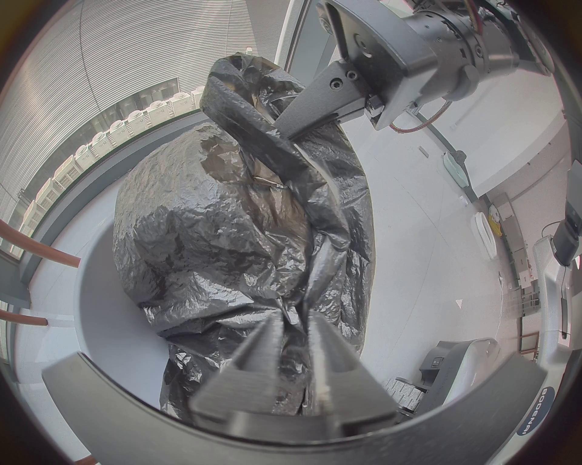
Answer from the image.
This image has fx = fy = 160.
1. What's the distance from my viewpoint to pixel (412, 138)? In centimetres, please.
105.0 centimetres
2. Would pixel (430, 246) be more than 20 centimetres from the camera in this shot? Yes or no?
Yes
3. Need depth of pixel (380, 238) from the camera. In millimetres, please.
470 millimetres
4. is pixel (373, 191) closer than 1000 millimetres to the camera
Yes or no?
Yes
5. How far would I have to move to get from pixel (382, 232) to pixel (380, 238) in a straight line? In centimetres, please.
2.8 centimetres
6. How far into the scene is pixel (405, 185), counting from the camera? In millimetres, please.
649 millimetres
